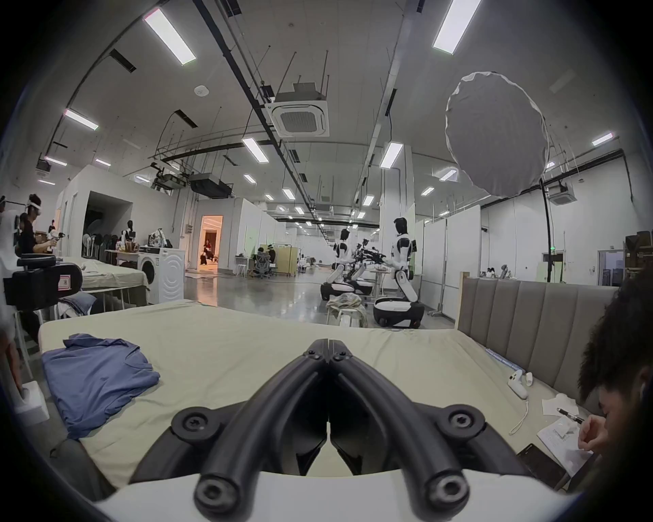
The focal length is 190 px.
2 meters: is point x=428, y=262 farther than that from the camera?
Yes

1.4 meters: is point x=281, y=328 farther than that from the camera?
No

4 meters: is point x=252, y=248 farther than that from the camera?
Yes

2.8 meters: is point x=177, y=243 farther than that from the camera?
Yes

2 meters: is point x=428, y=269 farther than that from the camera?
Yes

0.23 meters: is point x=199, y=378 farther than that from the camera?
Yes

